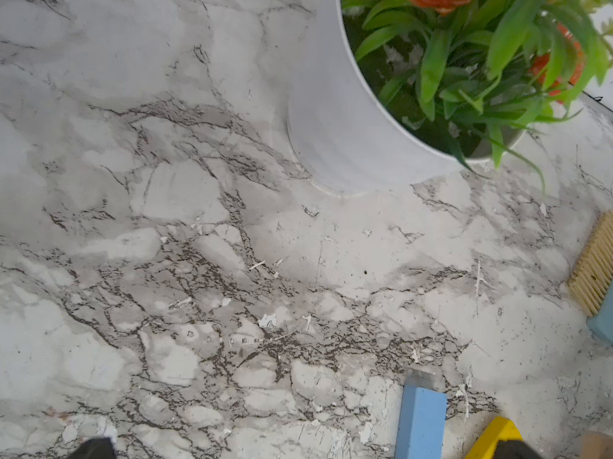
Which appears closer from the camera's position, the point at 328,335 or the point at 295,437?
the point at 295,437

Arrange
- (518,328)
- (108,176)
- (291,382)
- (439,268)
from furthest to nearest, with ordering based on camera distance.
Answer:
(518,328) → (439,268) → (291,382) → (108,176)

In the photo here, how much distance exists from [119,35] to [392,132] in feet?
0.628

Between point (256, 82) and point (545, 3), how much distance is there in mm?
197

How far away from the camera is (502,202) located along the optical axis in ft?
1.218

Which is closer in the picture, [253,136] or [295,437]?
[295,437]

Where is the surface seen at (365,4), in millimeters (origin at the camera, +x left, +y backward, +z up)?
(-27, -183, 97)

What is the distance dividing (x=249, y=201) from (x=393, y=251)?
0.121m

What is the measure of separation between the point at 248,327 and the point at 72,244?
0.372 feet

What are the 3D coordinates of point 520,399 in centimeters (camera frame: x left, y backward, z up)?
(-18.2, -33.8, -13.6)

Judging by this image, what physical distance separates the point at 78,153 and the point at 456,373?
308 mm

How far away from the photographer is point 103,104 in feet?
0.794

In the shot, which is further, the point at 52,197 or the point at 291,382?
the point at 291,382

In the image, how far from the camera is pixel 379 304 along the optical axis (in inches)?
11.70

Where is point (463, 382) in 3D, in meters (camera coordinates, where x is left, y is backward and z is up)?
(-0.126, -0.317, -0.115)

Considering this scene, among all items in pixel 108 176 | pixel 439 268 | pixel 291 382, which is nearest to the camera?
pixel 108 176

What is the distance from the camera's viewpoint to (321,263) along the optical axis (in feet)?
0.931

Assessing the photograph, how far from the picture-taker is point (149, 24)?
0.263 meters

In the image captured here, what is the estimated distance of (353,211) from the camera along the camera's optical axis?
0.302m

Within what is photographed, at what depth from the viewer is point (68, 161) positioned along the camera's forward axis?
0.750ft

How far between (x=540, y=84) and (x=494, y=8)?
0.110 feet

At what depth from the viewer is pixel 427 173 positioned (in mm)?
211

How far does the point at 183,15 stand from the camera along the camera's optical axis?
274mm
